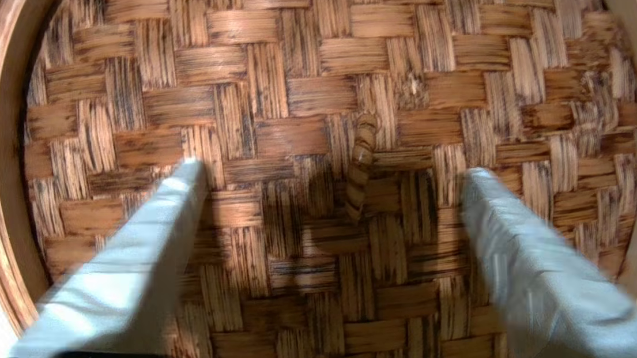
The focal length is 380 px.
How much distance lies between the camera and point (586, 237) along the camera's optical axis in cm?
15.5

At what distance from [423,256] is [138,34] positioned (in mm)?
129

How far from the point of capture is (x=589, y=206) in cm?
15.5

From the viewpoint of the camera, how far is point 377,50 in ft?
0.446

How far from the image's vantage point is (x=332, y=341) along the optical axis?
0.138 meters

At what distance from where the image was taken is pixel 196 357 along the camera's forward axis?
5.40 inches

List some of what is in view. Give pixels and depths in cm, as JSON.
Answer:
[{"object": "lid", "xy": [293, 55], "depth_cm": 13.3}]

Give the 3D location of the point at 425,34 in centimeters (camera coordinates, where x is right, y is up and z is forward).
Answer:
(3.8, 5.2, 13.9)

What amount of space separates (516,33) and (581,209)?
2.93 inches

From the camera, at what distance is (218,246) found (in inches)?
5.21

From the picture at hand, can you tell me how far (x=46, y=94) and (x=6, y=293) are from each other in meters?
0.071

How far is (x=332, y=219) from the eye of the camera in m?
0.134

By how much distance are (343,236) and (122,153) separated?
8.4 cm

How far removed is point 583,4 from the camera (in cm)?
15.3

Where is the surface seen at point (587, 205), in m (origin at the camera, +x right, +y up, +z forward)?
(0.108, -0.011, 0.154)
